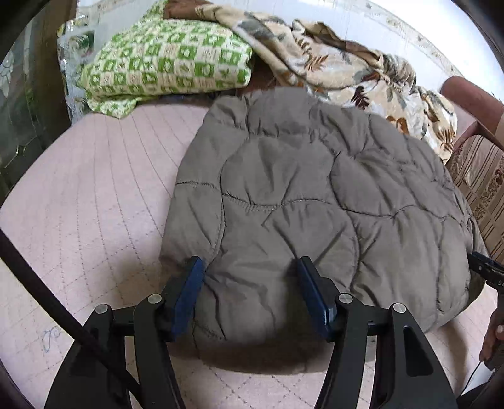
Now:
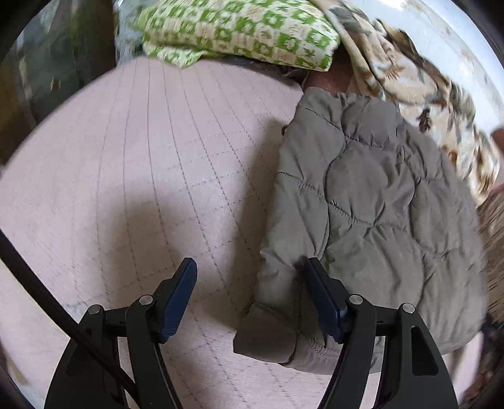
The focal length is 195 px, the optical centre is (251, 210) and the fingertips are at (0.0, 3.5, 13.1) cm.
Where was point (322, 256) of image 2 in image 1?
[219, 249]
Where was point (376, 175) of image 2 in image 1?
[283, 160]
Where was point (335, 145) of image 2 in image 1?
[234, 142]
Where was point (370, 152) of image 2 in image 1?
[276, 140]
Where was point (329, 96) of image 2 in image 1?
[233, 101]
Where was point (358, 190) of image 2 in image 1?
[256, 177]
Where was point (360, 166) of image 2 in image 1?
[260, 154]
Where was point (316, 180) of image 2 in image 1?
[211, 178]
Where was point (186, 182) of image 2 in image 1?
[123, 217]
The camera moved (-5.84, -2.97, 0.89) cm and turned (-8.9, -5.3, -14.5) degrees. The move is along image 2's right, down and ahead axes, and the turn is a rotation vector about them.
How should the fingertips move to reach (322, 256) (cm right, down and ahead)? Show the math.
Same point in image 1: (219, 249)
Lens distortion: small
With the camera's turn undone = (219, 249) rotated by (8.9, 5.3, 14.5) degrees = (233, 212)
Disparity in x = 233 - 322 = -89 px
Pixels from centre = 233 - 251 = -18 px
Depth = (focal length * move right - pixels from centre * move ahead) / disparity = (195 * (-5.84) - (-18) * 0.89) / (-89) = (-1138.8 - (-16.02)) / (-89) = -1122.78 / (-89) = 12.6 cm
Right of the camera ~ 4.9 cm
Down from the camera ~ 3.2 cm
Offset = (right, down, depth) - fingertips = (4.9, 3.2, 12.6) - (0.0, 3.5, 13.1) = (4.9, -0.3, -0.5) cm
Would closing now pinch that exact spot? maybe
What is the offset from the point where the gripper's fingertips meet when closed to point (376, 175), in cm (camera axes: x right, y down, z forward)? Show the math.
Same point in image 1: (283, 160)
Lens distortion: too large to triangulate
Depth ~ 14.5 cm
Right of the camera ~ 11.1 cm
Down from the camera ~ -3.1 cm
Offset = (right, down, depth) - fingertips = (11.1, -3.1, 14.5) - (0.0, 3.5, 13.1) = (11.1, -6.6, 1.4) cm
Would closing now pinch that exact spot? no
